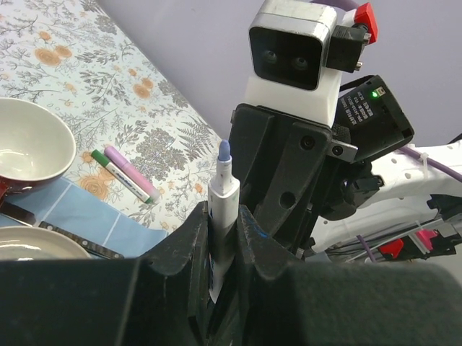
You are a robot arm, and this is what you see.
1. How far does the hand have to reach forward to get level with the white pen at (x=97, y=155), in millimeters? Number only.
232
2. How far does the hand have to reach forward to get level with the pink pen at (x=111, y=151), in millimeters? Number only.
242
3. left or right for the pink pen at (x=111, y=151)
left
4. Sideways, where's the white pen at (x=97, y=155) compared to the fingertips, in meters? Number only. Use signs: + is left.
0.206
